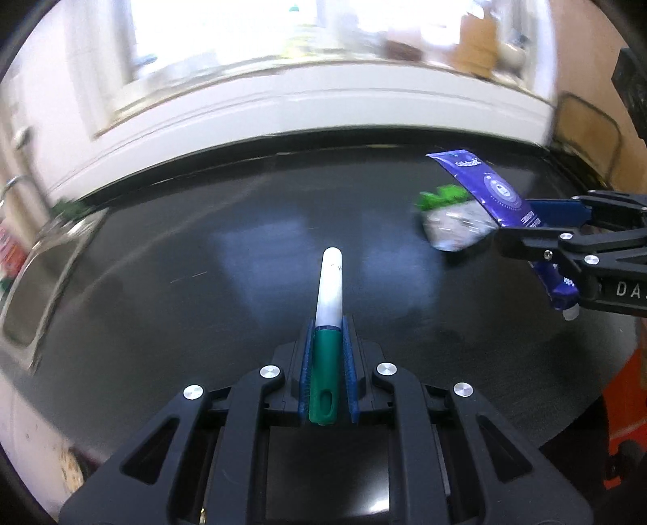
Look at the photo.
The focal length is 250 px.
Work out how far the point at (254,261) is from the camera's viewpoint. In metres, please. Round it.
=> 0.26 metres.
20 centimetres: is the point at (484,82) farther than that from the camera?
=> Yep.
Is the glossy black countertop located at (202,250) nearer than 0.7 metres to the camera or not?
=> Yep.
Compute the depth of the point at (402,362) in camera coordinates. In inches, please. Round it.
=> Maybe 7 inches.
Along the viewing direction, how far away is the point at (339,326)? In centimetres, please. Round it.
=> Somewhere near 12 centimetres.
